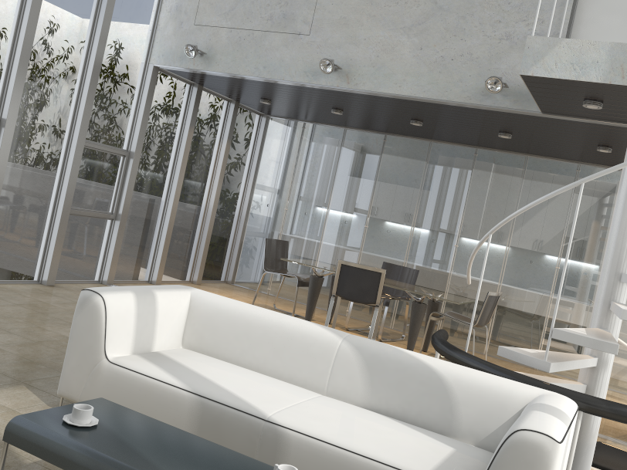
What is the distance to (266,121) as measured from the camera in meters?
10.7

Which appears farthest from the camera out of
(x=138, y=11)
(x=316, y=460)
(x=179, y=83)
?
(x=179, y=83)

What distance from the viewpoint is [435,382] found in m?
3.65

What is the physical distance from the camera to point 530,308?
8763 mm

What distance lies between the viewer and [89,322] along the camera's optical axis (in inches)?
148

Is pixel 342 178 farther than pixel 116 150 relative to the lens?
Yes

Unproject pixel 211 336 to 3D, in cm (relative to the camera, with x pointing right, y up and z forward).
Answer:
(-63, -62, 423)

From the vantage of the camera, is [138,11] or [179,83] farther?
[179,83]

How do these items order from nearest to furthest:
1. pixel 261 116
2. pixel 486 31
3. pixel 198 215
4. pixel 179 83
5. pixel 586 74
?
pixel 586 74, pixel 486 31, pixel 179 83, pixel 198 215, pixel 261 116

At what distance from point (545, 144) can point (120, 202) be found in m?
5.06

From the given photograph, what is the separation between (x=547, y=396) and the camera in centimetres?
343

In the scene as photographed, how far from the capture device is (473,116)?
7098 millimetres

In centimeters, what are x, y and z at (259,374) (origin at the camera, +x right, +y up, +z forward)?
(-31, -80, 399)

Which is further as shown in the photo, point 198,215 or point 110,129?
point 198,215

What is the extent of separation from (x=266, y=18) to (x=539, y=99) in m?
3.27

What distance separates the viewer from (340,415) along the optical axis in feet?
11.5

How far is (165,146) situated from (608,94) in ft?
18.3

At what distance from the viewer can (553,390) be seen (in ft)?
12.5

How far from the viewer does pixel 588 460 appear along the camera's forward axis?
4.68 metres

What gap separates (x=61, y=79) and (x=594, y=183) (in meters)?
6.39

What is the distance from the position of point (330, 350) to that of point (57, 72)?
189 inches

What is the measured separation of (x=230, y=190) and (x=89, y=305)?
6.69 meters

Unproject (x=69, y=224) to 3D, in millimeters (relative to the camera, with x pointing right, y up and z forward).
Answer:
(-2716, 114, 7681)
